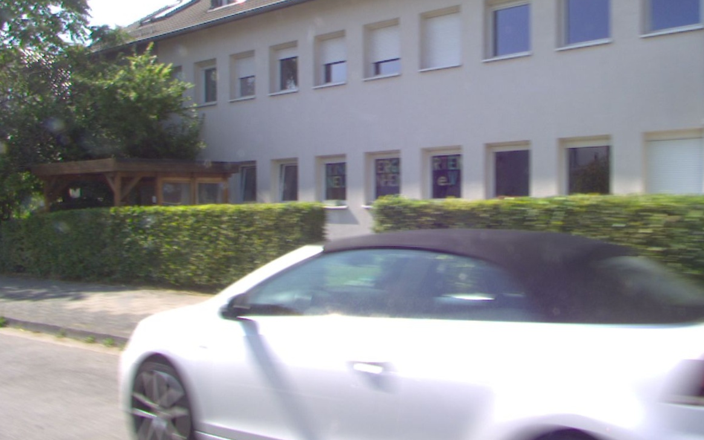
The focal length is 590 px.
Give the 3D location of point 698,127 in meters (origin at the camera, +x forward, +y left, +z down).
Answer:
(9.90, -6.16, -1.59)

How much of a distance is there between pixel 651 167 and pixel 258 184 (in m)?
10.4

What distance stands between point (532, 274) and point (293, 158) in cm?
1409

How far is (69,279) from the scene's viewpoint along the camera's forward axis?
13715mm

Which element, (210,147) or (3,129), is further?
(210,147)

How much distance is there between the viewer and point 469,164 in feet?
42.2

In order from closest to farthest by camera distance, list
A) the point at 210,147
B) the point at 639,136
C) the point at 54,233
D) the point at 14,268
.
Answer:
the point at 639,136 < the point at 54,233 < the point at 14,268 < the point at 210,147

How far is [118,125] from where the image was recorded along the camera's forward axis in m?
15.7

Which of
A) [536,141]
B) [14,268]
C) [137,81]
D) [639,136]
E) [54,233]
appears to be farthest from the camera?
[137,81]

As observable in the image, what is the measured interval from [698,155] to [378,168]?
746 cm

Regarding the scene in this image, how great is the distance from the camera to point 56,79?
1572 cm

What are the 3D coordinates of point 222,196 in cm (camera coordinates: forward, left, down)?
(1809, 375, -68)

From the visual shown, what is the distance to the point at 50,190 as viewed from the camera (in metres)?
15.4

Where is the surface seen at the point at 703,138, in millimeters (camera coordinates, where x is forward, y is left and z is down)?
(10079, -6366, -1429)

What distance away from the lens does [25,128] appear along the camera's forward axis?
15.5 meters

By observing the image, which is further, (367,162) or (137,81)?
(137,81)

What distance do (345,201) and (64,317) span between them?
862cm

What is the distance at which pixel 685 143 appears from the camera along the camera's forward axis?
404 inches

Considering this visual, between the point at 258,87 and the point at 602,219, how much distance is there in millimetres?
12586

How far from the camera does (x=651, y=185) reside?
10.7m

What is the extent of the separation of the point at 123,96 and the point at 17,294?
5.98 m

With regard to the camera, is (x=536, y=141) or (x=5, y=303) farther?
(x=536, y=141)

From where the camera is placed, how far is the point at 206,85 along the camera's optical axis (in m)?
19.0
